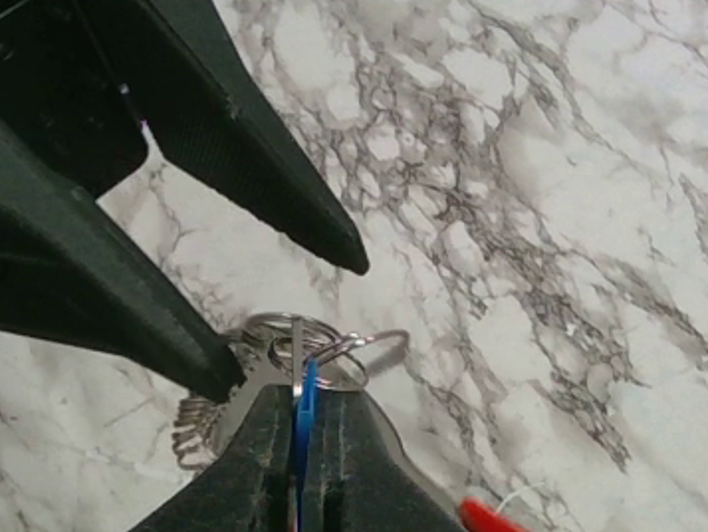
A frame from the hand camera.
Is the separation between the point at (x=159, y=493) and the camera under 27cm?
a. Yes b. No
b.
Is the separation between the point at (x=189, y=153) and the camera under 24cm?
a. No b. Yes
b.
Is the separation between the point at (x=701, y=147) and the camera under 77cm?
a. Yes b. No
a.
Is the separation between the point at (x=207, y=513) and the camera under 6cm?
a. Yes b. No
b.
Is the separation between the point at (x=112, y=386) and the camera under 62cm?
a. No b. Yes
b.
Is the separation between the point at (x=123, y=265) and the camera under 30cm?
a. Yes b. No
a.
